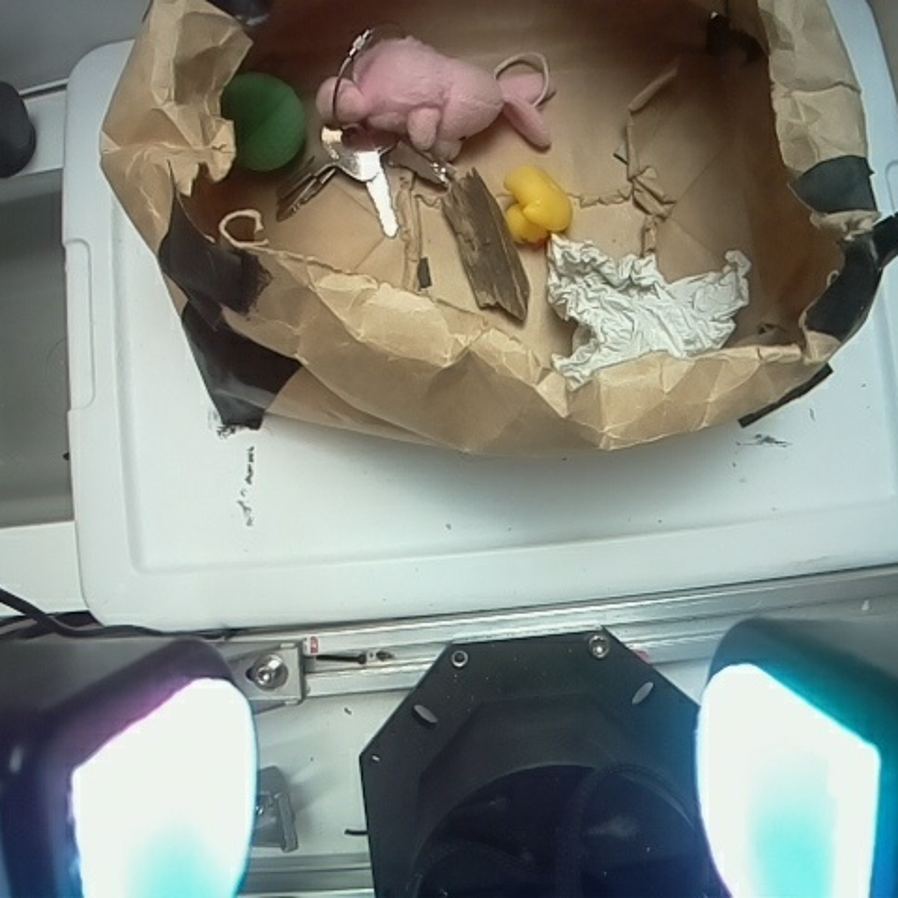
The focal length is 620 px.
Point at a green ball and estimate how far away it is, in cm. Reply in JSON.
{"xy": [266, 116], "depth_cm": 26.7}
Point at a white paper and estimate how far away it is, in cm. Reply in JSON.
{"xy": [642, 311], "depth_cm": 25.3}
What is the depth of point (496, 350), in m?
0.18
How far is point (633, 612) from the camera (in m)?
0.28
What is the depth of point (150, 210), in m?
0.19
